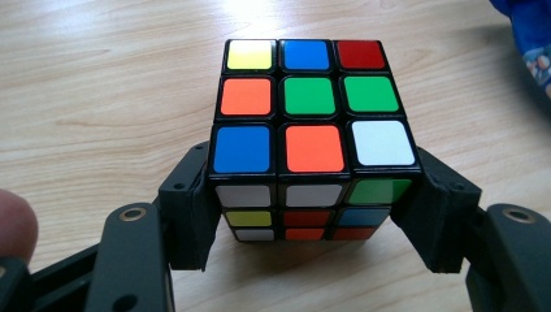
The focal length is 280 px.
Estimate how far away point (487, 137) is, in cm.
14.6
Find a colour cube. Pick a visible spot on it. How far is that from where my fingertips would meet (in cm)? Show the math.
Where the fingertips would meet: pixel (300, 160), depth ≈ 11.2 cm
Colour cube: pixel (315, 165), depth ≈ 6.9 cm
Ahead = object depth - fingertip depth = 6.9 - 11.2 = -4.3 cm
Right of the fingertips ≈ 0.0 cm
Down from the fingertips ≈ 0.0 cm
Total distance = √(ahead² + right² + down²) = √((-4.3)² + 0.0² + 0.0²) = 4.3 cm
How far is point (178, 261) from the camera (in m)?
0.07
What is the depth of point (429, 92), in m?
0.16
